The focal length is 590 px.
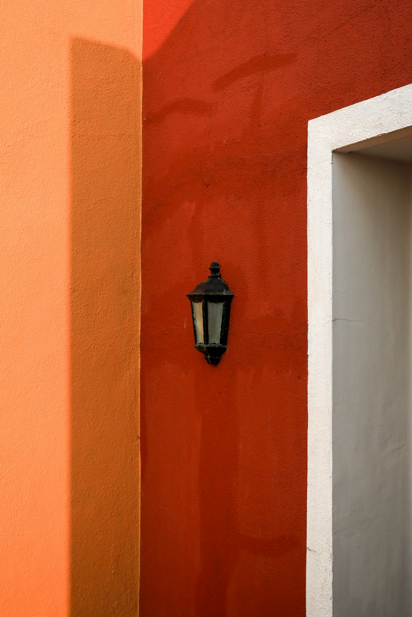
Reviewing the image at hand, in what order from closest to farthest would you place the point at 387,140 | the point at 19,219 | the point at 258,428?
the point at 387,140 < the point at 258,428 < the point at 19,219

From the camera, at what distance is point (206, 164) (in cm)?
273

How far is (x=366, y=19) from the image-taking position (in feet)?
6.54

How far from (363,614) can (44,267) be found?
6.72ft

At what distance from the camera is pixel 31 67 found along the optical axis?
2877 mm

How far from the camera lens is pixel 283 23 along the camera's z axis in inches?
91.3

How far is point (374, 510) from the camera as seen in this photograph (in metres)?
2.14

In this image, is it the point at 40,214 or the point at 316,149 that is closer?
the point at 316,149

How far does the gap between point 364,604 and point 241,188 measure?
1.69 meters

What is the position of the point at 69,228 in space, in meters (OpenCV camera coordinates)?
(-0.69, -0.41, 2.98)

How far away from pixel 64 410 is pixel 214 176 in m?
1.37

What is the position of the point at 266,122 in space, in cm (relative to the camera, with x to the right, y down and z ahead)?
(25, -76, 239)

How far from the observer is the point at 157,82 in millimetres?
3092

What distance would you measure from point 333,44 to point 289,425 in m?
1.41

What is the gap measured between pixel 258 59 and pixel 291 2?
0.24m

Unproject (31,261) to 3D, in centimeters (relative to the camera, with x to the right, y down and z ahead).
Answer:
(-85, -23, 287)

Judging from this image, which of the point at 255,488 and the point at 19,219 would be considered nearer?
the point at 255,488

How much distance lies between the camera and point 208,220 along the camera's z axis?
270 centimetres

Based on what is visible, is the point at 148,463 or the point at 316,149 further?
the point at 148,463

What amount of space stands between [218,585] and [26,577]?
3.09 ft

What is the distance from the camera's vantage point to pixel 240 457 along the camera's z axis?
2482mm

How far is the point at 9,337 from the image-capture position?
9.21 feet

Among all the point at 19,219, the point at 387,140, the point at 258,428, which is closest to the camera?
the point at 387,140
